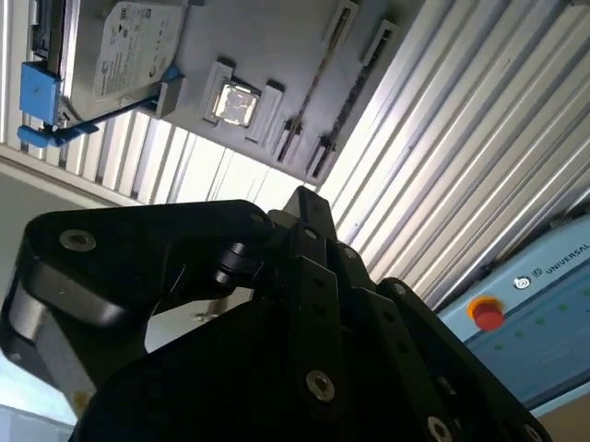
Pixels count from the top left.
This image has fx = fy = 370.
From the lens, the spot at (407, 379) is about 7.1 cm away.
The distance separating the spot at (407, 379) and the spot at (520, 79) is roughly 33.5 cm.
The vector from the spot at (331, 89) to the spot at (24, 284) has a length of 29.6 cm.
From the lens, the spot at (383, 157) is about 35.8 cm away.
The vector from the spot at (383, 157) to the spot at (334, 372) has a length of 31.5 cm.
